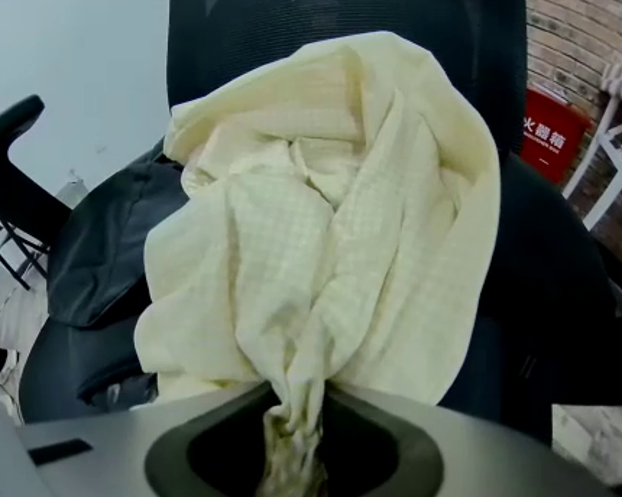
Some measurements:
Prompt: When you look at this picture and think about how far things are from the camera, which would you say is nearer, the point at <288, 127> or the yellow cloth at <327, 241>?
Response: the yellow cloth at <327, 241>

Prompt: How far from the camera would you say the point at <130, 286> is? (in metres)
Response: ~0.152 metres

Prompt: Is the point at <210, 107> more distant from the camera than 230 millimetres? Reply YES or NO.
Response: NO

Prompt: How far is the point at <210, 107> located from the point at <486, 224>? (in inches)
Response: ~8.2 inches

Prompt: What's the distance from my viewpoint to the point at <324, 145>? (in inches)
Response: ~6.3 inches

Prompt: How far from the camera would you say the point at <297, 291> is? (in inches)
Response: ~4.1 inches

